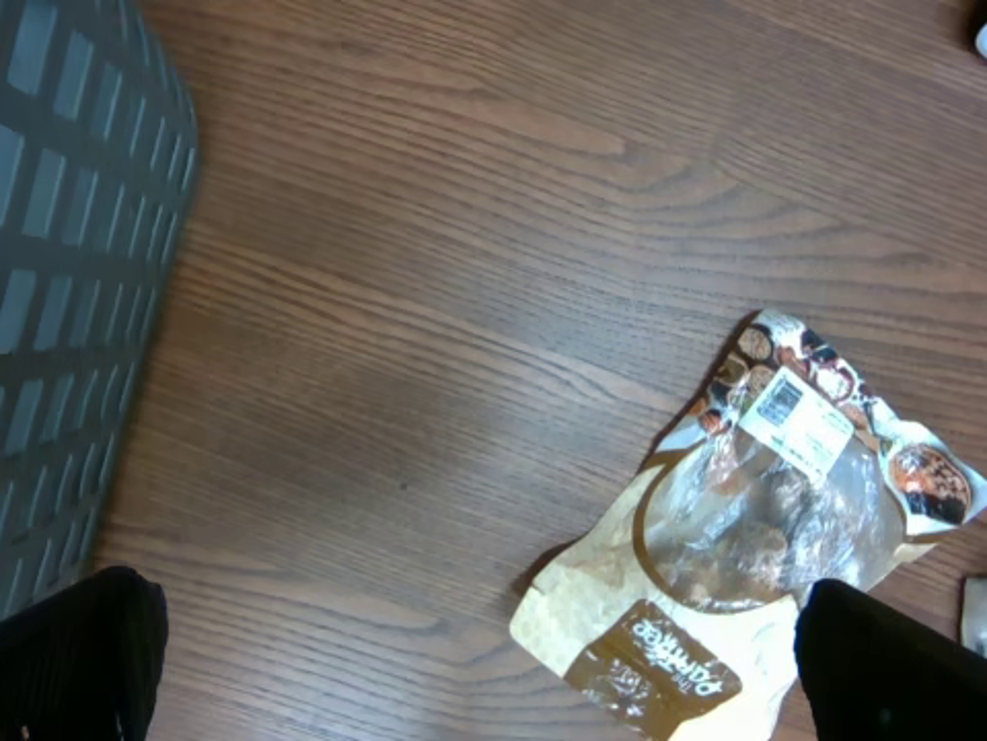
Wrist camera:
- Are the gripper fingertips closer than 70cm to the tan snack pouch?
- Yes.
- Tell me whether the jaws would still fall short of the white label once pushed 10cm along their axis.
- Yes.
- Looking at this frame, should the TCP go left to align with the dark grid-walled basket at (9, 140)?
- Yes.
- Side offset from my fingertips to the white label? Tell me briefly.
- Roughly 16.7cm to the right for the white label.
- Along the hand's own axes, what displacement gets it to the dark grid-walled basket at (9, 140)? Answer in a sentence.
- Shift 12.6cm to the left, 5.0cm up and 11.8cm forward.
